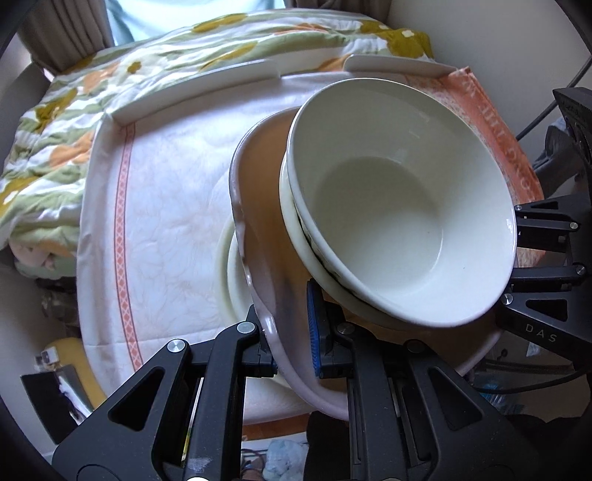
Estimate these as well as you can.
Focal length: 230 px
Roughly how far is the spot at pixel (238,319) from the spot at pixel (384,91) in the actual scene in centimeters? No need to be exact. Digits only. 17
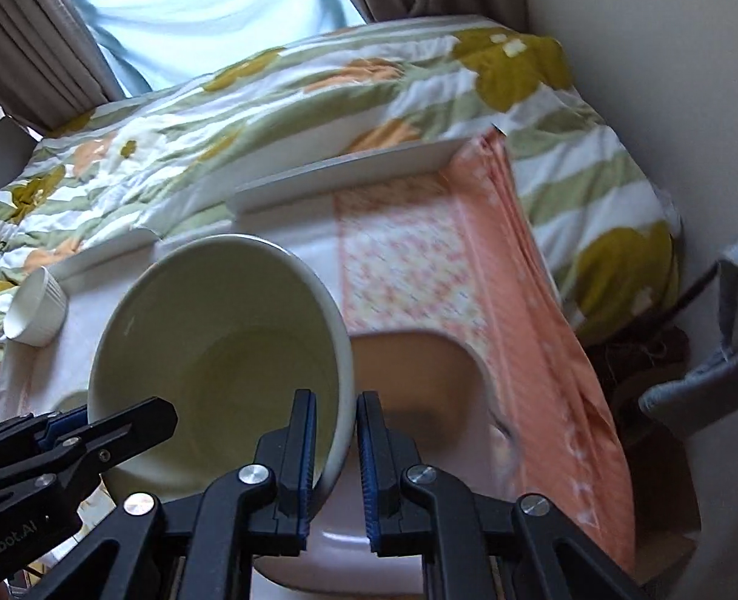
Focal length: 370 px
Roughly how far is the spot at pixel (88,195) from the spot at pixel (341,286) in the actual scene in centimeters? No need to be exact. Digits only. 104
